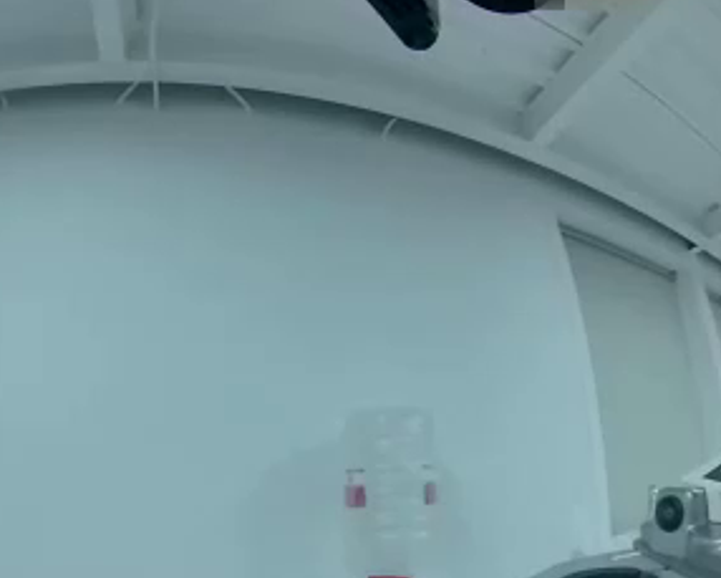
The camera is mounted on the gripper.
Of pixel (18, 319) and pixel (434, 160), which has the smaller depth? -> Closer: pixel (18, 319)
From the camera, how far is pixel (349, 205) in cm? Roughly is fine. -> The camera is 171cm from pixel (349, 205).
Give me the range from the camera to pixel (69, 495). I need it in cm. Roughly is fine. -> 85cm.
